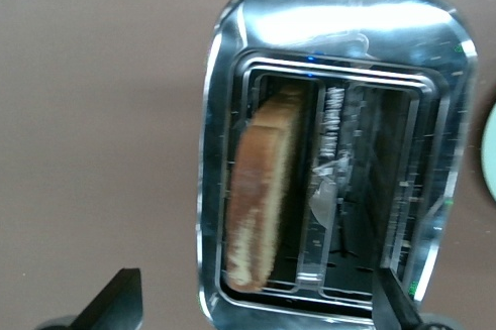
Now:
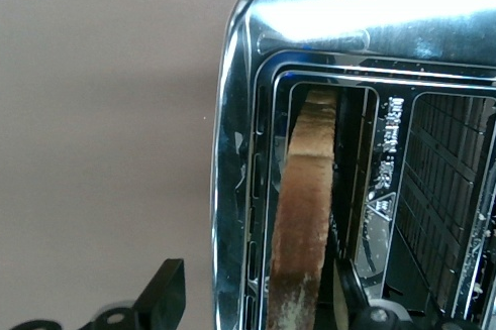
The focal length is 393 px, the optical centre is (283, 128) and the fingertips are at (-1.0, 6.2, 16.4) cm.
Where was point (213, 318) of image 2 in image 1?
[197, 256]
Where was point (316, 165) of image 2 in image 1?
[268, 132]
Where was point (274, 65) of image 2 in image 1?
[246, 60]
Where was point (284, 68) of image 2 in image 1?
[254, 63]
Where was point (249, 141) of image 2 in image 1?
[226, 118]
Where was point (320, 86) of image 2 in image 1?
[281, 78]
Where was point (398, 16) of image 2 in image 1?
[336, 27]
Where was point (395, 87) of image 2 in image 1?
[335, 80]
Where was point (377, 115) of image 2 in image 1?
[322, 101]
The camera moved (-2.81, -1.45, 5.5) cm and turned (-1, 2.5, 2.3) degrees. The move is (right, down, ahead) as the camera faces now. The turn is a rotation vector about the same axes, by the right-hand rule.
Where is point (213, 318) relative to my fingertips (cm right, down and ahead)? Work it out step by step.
Match in image 1: (197, 256)
Lens distortion: small
Without the rotation = (197, 256) rotated by (1, -2.5, -2.3) degrees = (185, 253)
Disparity in y = 253 − 318 = -65 px
Pixels from centre = 253 − 128 = 125 px
Depth = (focal length × move down − pixels from centre × move ahead) / disparity = (393 × (-1.45) − 125 × 5.5) / (-65) = (-569.85 − 687.5) / (-65) = -1257.35 / (-65) = 19.3 cm
Right of the camera = (x − centre x) × depth / focal length = (213 − 283) × 19.3 / 393 = -3.4 cm
Down from the camera = (y − centre y) × depth / focal length = (318 − 128) × 19.3 / 393 = 9.3 cm
From the fingertips = (right, down, depth) − fingertips = (-3.4, 9.3, 19.3) − (-1.0, 6.2, 16.4) = (-2.4, 3.1, 2.9) cm
Would closing now pinch that exact spot? no
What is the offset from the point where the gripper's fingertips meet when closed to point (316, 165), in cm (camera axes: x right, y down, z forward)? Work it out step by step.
Match in image 1: (268, 132)
Lens distortion: small
Without the rotation = (268, 132) rotated by (1, -2.5, -2.3) degrees = (251, 126)
Disparity in x = 251 − 316 = -65 px
Pixels from centre = 251 − 283 = -32 px
Depth = (focal length × move right − pixels from centre × move ahead) / disparity = (393 × (-2.81) − (-32) × 5.5) / (-65) = (-1104.33 − (-176)) / (-65) = -928.33 / (-65) = 14.3 cm
Right of the camera = (x − centre x) × depth / focal length = (316 − 283) × 14.3 / 393 = 1.2 cm
Down from the camera = (y − centre y) × depth / focal length = (165 − 128) × 14.3 / 393 = 1.3 cm
From the fingertips = (right, down, depth) − fingertips = (1.2, 1.3, 14.3) − (-1.0, 6.2, 16.4) = (2.2, -4.9, -2.1) cm
Would closing now pinch that exact spot? no
